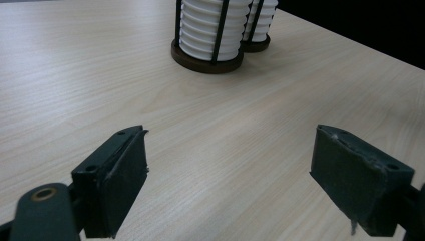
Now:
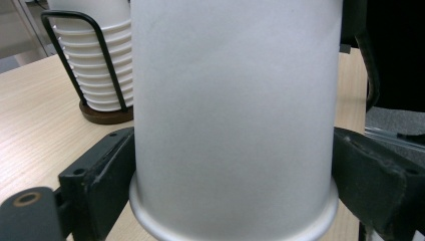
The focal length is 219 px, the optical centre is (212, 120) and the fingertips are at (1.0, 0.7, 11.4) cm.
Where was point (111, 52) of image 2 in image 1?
[231, 4]
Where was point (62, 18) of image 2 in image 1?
out of view
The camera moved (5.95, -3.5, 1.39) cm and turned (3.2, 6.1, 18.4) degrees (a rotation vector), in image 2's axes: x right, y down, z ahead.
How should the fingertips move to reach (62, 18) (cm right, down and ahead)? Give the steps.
Same point in image 1: out of view, so can't triangulate
Depth ≈ 21.1 cm
Right of the camera ≈ -14.7 cm
Down from the camera ≈ -10.0 cm
Offset = (right, down, depth) − fingertips = (-14.7, -10.0, 21.1) − (1.0, 0.7, 11.4) = (-15.7, -10.7, 9.7) cm
Would closing now pinch that exact spot? no
